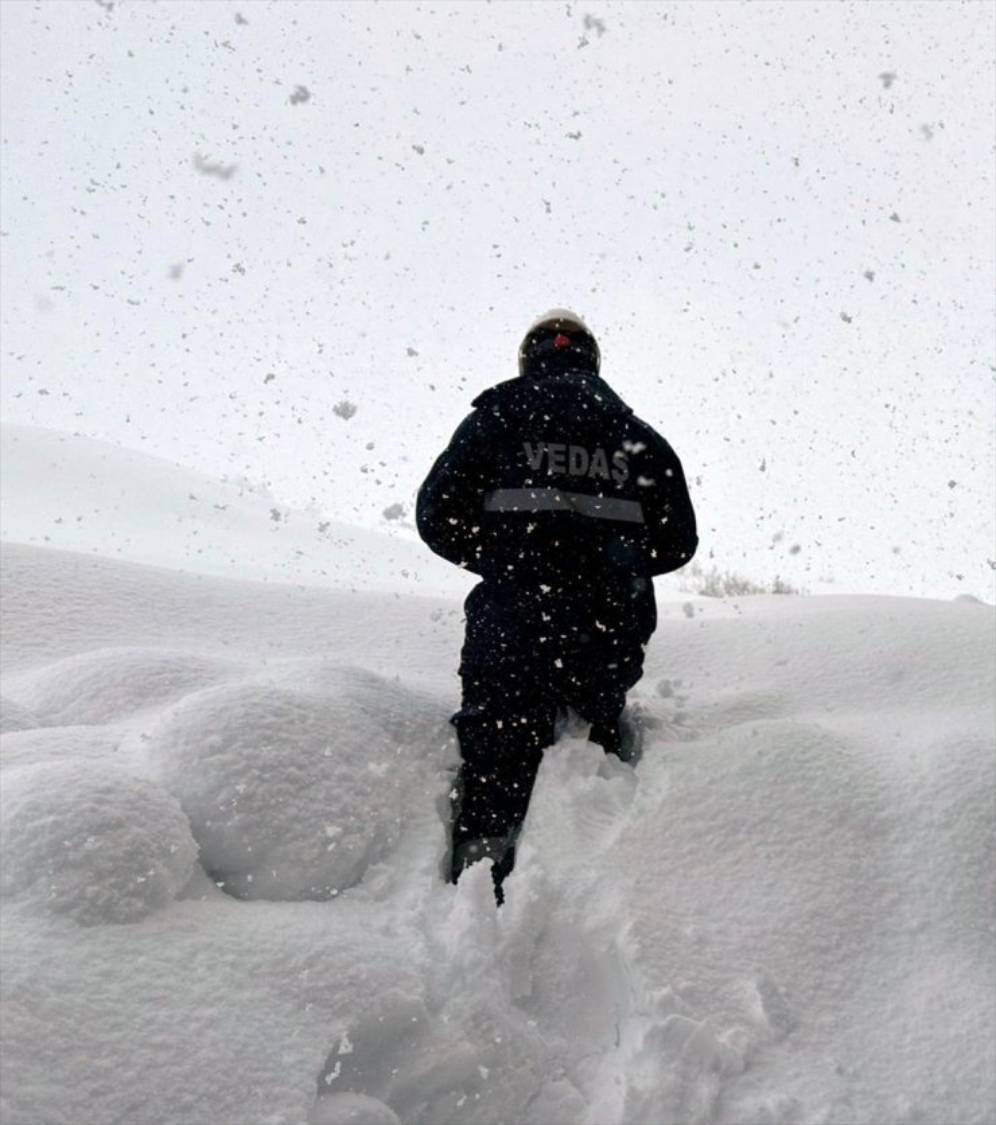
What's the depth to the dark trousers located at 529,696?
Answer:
around 353.4cm
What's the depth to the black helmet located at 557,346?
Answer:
around 406.1cm
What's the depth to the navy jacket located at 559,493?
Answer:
around 369.7cm
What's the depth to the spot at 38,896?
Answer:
around 264.5cm
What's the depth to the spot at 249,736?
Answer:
around 312.2cm
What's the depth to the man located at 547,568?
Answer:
around 365.3cm
